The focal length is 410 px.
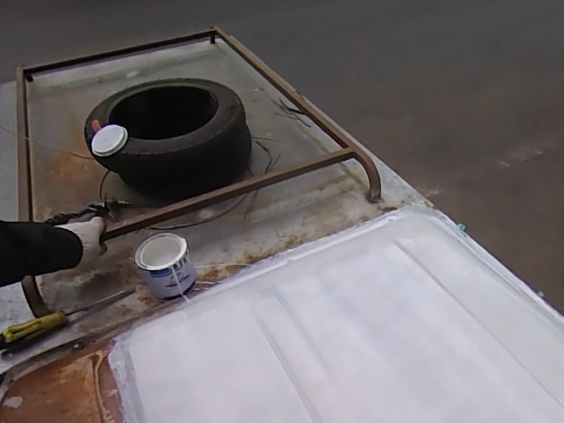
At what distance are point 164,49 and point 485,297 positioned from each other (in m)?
1.374

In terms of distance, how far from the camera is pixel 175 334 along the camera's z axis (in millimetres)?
623

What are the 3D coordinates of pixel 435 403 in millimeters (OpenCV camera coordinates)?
(194, 243, 518)

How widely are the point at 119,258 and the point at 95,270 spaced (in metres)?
0.047

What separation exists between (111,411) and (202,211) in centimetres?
45.0

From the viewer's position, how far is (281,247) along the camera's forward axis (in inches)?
32.27

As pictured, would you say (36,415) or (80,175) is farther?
(80,175)

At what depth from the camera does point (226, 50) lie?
1442 millimetres

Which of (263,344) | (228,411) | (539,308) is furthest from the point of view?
(539,308)

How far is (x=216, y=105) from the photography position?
3.220 ft

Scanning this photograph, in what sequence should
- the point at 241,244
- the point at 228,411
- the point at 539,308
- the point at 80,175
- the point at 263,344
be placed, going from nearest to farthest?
1. the point at 228,411
2. the point at 263,344
3. the point at 539,308
4. the point at 241,244
5. the point at 80,175

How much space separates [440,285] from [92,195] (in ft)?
2.580

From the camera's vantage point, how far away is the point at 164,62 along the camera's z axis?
150.6 cm

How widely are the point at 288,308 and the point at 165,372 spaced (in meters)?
0.198

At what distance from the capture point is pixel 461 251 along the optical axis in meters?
0.760

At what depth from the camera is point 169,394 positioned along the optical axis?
55.2cm

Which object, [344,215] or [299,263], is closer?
[299,263]

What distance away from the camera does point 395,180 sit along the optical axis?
97.7cm

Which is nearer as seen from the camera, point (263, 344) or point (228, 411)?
point (228, 411)

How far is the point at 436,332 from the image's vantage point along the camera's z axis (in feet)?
1.941

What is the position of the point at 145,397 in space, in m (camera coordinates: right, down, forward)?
(-0.182, 0.249, 0.546)

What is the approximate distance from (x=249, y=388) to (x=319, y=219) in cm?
42.0

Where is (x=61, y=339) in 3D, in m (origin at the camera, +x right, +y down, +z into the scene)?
(-0.365, 0.212, 0.676)
